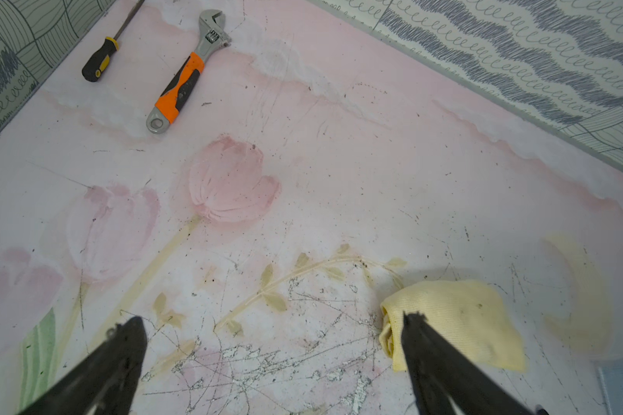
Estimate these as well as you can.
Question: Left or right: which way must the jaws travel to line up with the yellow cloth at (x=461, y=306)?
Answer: Right

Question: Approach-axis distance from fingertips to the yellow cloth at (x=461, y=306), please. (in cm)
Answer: Around 13.5 cm

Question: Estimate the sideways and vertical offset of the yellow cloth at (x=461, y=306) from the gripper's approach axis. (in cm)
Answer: Right by 20.7 cm, down by 15.4 cm

